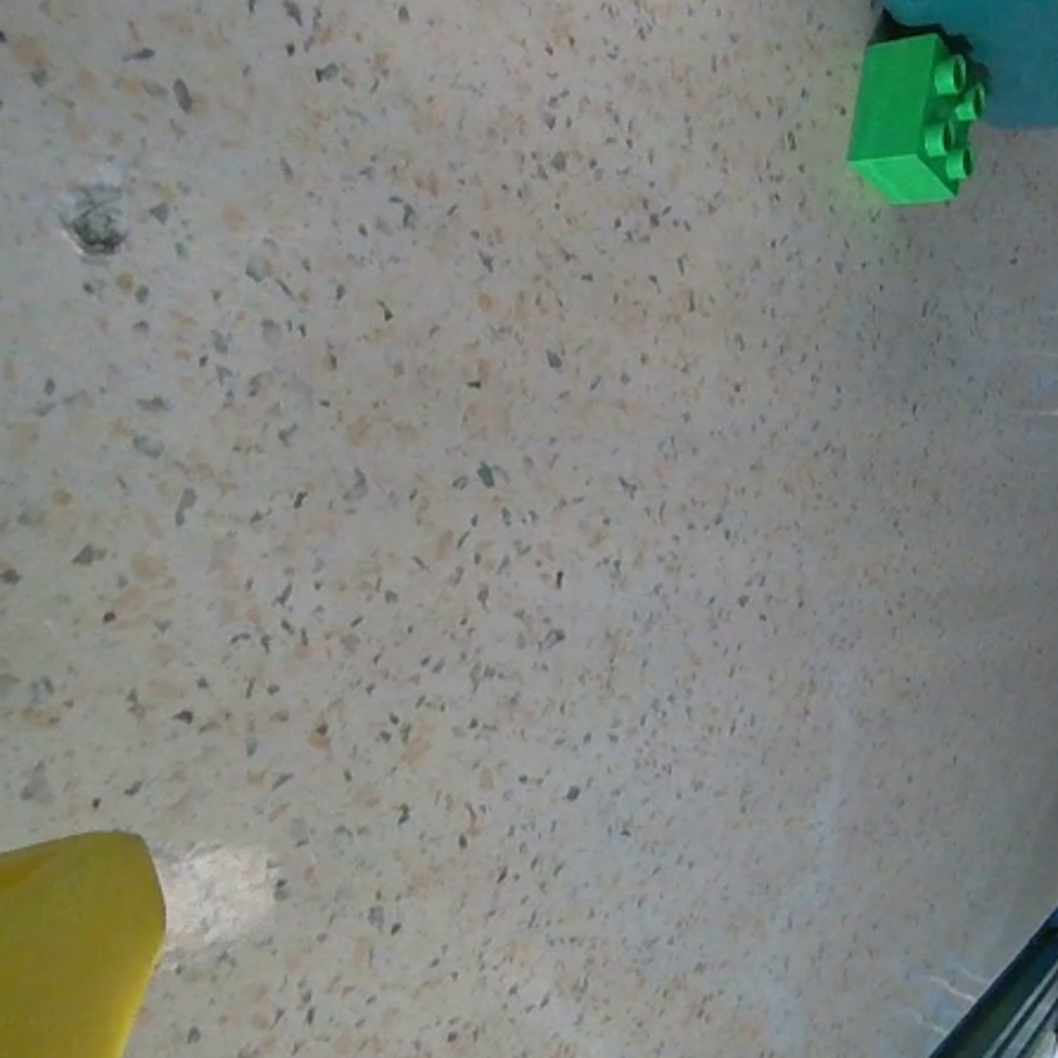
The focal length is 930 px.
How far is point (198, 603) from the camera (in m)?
0.126
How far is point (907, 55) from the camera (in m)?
0.236
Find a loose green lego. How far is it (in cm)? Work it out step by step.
Position in the image: (919, 119)
Edges: (855, 106), (969, 127)
Apparent size = √((969 − 855)² + (127 − 106)²) = 116 px
Actual size ≈ 3.2 cm
Distance from the camera = focal length × actual size ÷ apparent size = 930 × 3.2 ÷ 116 = 25.7 cm
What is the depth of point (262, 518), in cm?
13.2
